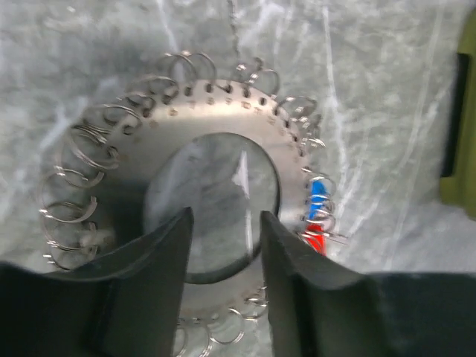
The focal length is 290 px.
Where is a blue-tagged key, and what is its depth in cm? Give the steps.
Location: (317, 189)
Edges: (317, 215), (319, 181)
Span in the image = √((319 − 317)² + (215 − 181)²) = 34 px
Real span ≈ 2.5 cm
Distance from the camera = focal length × real span / span in the image = 290 × 2.5 / 34 = 21.3 cm
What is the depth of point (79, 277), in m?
0.06
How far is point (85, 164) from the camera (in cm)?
12.5
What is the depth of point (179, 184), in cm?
15.2
